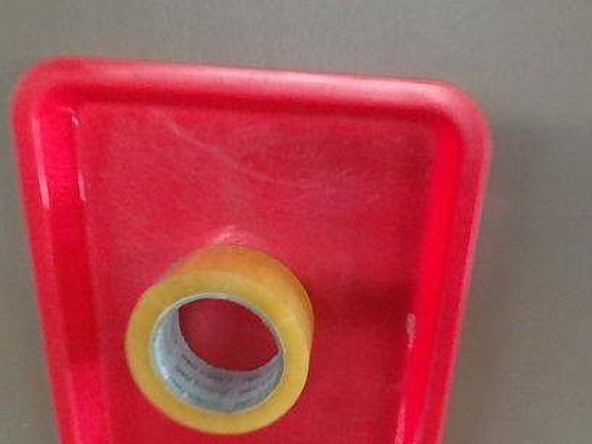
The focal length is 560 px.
### What's the camera's distance to the red tray at 347,176?
(A) 0.34m
(B) 0.21m
(A) 0.34m

### What's the camera's distance to the tape at 206,397?
(A) 0.13m
(B) 0.37m
(C) 0.22m
(D) 0.61m
(B) 0.37m

### Could you tell me whether the tape at 206,397 would fit into a gap 0.19m wide?
(A) No
(B) Yes
(B) Yes

